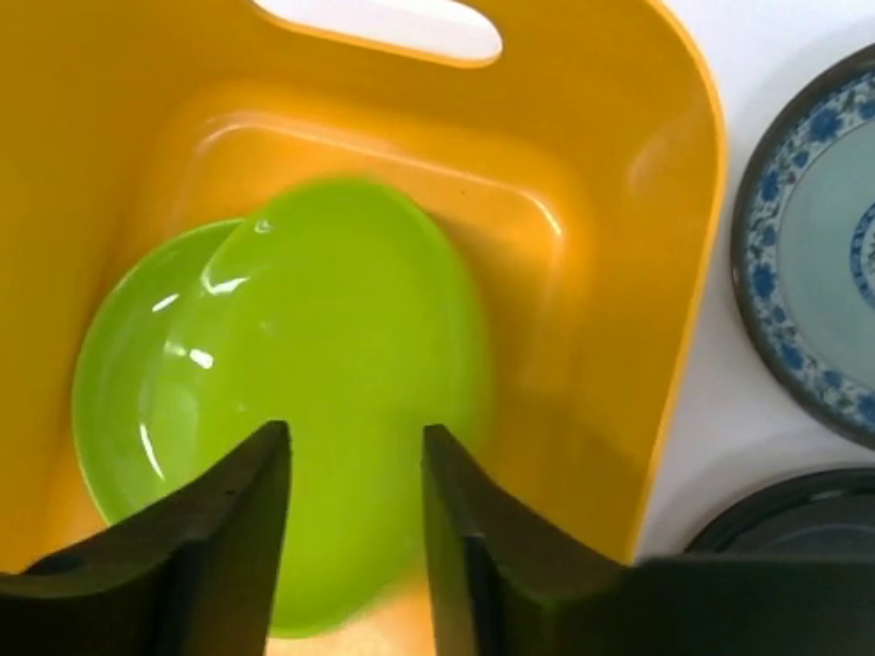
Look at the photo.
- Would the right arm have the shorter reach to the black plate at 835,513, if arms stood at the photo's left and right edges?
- Yes.
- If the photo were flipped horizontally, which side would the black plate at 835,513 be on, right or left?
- Left.
